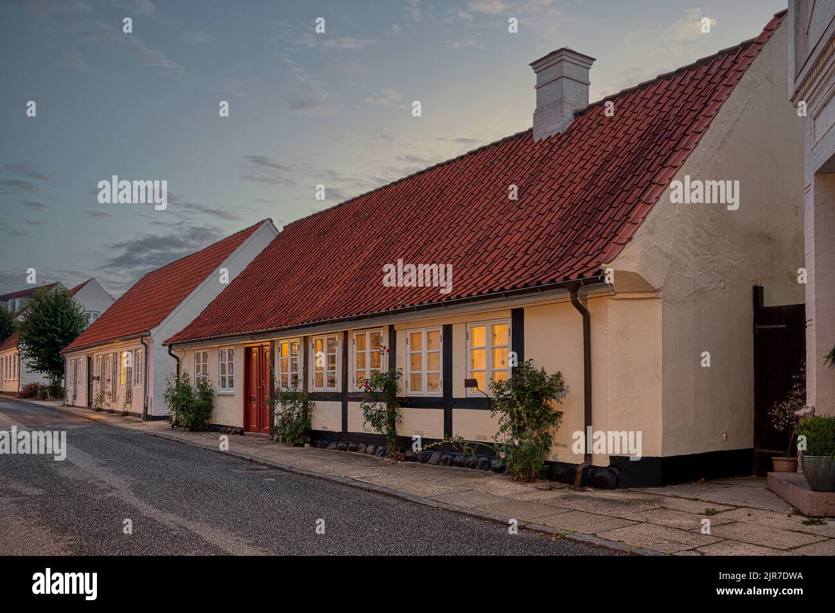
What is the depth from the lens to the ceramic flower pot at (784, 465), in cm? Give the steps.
Opposite edges: (772, 464), (797, 464)
Real span across the view ~ 32.0 cm
Span in the image = 797 - 772 = 25 px
Focal length ~ 730 px
Distance = focal length * real span / span in the image = 730 * 32.0 / 25 = 934.4 cm
